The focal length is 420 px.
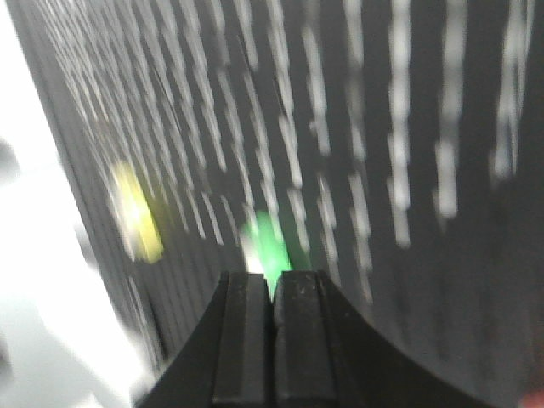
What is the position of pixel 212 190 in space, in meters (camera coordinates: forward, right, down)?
(0.235, -0.032, 0.001)

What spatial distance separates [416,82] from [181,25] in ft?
0.40

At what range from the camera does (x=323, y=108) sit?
168mm

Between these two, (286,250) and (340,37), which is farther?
(286,250)

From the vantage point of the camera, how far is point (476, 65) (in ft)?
0.43

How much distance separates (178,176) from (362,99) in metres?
0.14

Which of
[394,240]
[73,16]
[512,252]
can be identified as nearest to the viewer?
[512,252]

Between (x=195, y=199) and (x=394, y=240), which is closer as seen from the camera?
(x=394, y=240)

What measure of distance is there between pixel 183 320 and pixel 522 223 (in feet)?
0.81

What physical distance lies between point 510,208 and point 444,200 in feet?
0.07

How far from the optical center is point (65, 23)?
0.29m

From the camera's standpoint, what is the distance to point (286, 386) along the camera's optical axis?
70 mm

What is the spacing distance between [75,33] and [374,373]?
0.966 feet

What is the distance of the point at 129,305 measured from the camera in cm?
38.0

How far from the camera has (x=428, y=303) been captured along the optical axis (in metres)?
0.17

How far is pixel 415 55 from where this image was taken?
0.14 meters

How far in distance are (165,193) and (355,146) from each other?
14.9 cm

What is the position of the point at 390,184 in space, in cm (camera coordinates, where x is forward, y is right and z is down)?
(16.0, 4.6, -0.2)

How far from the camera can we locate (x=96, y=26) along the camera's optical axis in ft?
0.86

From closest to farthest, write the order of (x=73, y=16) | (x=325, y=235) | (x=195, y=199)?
(x=325, y=235) → (x=195, y=199) → (x=73, y=16)

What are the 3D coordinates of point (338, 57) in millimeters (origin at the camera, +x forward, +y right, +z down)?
(157, 26, -49)

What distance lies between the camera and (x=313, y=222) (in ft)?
0.63

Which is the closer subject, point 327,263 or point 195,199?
point 327,263
